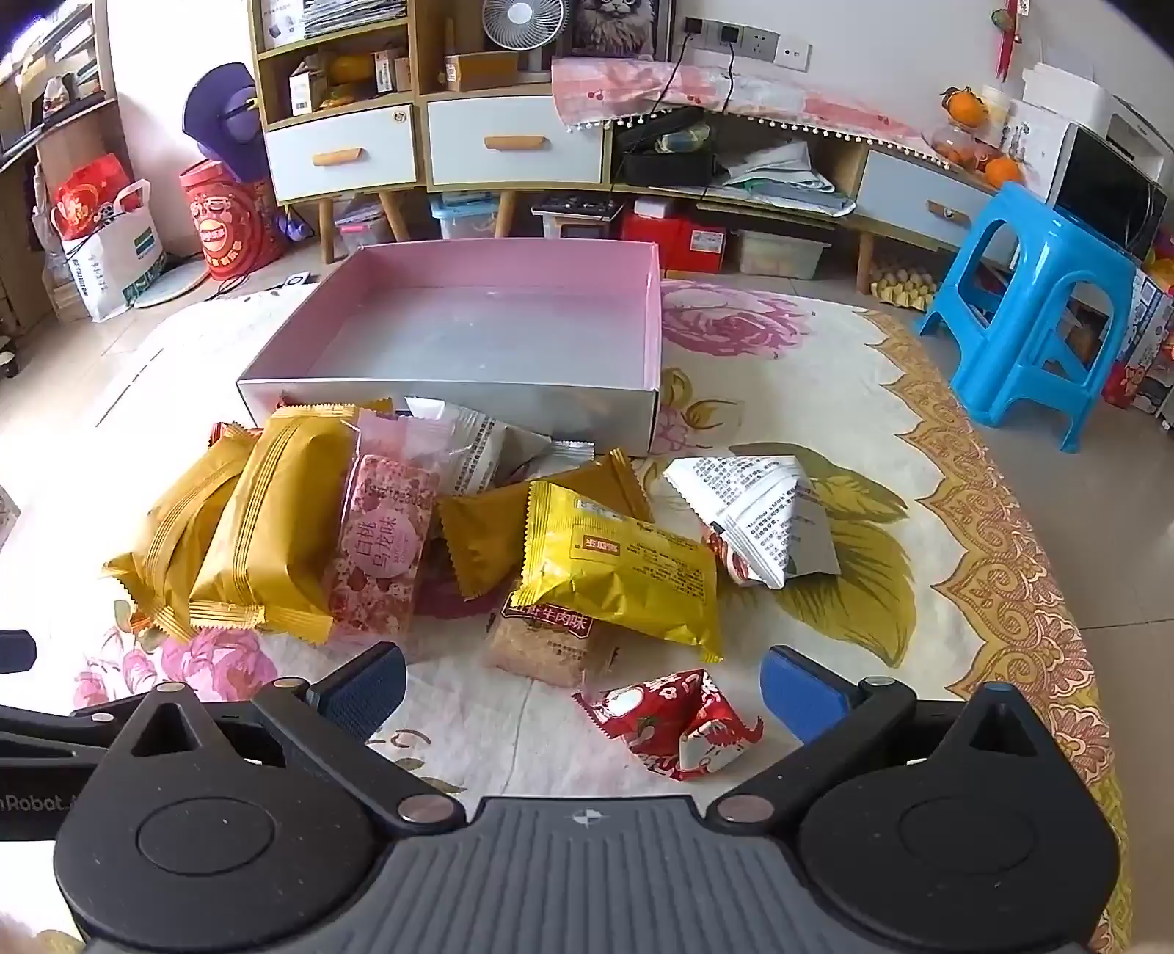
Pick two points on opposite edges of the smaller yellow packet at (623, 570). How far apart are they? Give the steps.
Actual size: about 8.3 cm
Edge pixels: (525, 542), (716, 597)
Apparent size = sqrt((716 - 525)^2 + (597 - 542)^2) = 199 px
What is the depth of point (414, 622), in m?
0.23
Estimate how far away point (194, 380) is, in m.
0.36
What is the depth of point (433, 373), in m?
0.35
